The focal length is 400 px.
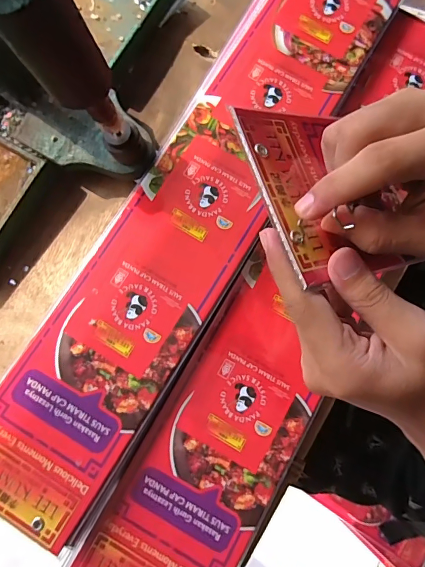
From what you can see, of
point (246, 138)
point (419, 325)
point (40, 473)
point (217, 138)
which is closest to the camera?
point (419, 325)

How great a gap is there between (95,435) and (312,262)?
0.716ft

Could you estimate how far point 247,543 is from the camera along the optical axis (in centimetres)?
31.3

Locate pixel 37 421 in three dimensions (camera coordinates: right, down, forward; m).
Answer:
(-0.130, 0.102, 0.320)

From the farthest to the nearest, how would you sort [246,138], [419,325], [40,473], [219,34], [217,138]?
[219,34] > [217,138] > [40,473] > [246,138] > [419,325]

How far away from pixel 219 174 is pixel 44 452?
257 mm

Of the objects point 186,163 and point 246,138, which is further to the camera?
point 186,163

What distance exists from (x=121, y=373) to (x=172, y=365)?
0.130 ft

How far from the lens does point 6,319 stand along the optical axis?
373 millimetres

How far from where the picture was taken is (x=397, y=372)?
189 millimetres

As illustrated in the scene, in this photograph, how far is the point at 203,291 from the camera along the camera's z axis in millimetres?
331

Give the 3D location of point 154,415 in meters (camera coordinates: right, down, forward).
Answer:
(-0.043, 0.101, 0.321)

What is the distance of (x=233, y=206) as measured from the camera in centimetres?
34.0

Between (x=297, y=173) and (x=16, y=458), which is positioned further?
(x=16, y=458)

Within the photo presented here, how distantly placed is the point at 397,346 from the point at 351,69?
0.914ft

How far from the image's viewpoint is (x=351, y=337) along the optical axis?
194mm

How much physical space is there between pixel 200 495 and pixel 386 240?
242 mm

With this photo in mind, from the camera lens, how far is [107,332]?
12.96 inches

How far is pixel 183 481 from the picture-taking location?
12.71 inches

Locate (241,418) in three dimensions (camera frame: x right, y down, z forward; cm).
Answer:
(2.5, 10.8, 32.8)

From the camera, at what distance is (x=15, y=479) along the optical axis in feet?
1.029

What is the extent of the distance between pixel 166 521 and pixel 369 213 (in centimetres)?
27.2

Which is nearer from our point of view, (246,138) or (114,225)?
(246,138)
